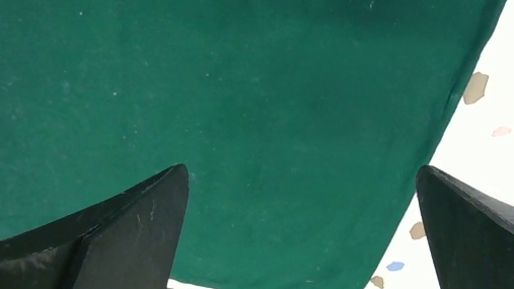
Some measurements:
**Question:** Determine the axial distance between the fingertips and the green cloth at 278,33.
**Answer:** 8.2 cm

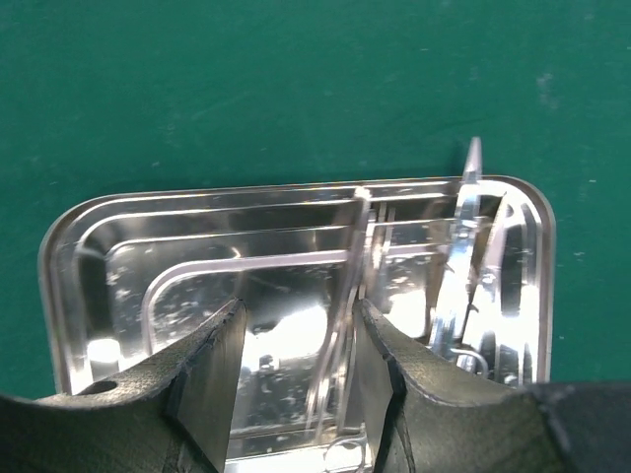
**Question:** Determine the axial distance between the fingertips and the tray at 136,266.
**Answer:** 3.0 cm

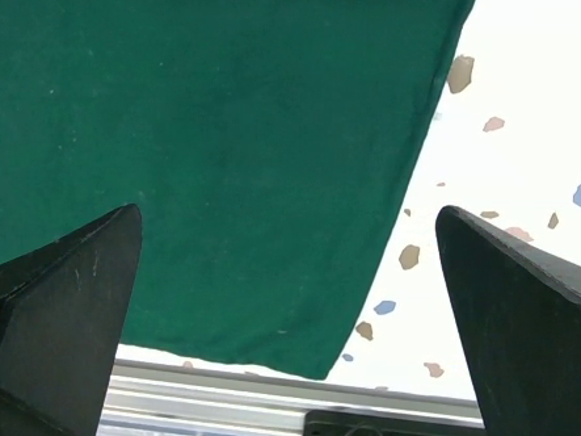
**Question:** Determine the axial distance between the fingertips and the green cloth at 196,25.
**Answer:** 11.6 cm

